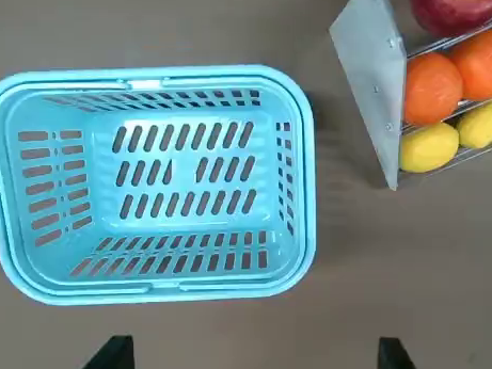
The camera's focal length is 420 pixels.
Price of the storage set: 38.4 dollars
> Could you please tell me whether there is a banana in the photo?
No, there is no banana in view.
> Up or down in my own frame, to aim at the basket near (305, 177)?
Up, in its own frame.
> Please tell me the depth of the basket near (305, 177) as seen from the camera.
Around 16.4 inches.
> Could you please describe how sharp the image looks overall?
The image is slightly soft and low in resolution, but the main objects are clear.
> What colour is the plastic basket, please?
Light blue
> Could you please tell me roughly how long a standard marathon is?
About 42.2 kilometres
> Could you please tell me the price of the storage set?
38.4 dollars
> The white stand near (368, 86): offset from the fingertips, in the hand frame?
4.2 inches right, 6.0 inches up and 14.2 inches forward in the gripper frame.
